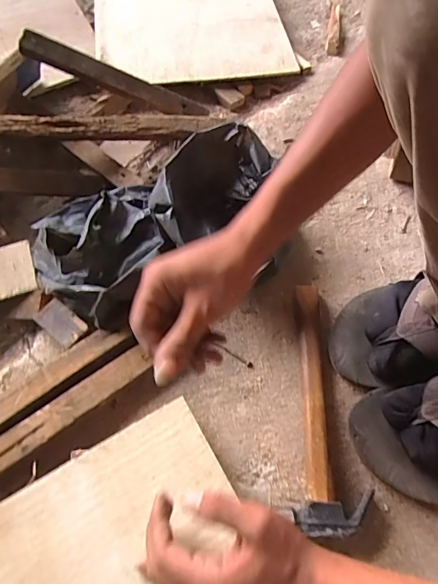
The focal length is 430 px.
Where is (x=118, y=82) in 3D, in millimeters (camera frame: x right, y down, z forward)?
(-143, -302, 604)

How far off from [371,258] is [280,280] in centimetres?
12.7

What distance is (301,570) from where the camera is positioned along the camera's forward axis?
0.318m

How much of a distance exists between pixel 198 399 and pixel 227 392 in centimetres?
3.1

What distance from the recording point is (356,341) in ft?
1.544

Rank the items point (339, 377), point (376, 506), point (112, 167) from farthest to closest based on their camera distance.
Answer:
point (112, 167) > point (339, 377) > point (376, 506)

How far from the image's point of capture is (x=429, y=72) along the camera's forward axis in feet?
0.620

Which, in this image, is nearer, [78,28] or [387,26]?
[387,26]

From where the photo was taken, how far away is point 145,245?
0.528 meters

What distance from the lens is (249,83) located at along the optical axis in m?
0.695

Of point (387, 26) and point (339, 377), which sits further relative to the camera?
point (339, 377)

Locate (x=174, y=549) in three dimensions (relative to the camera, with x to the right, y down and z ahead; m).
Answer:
(-0.031, 0.184, 0.331)

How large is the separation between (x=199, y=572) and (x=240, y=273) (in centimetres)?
21.1

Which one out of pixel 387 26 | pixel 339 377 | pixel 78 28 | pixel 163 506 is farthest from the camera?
pixel 78 28

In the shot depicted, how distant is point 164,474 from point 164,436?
33 millimetres

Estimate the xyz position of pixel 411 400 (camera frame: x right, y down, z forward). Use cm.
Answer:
(18.9, 10.5, 42.9)

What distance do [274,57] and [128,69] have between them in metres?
0.245

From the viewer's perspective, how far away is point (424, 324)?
446 mm

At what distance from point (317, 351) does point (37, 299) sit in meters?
0.319

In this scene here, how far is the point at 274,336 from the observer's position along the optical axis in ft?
1.642

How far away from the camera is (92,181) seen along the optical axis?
1.993 ft

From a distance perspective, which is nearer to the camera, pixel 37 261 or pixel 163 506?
pixel 163 506

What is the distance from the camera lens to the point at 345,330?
1.555 feet
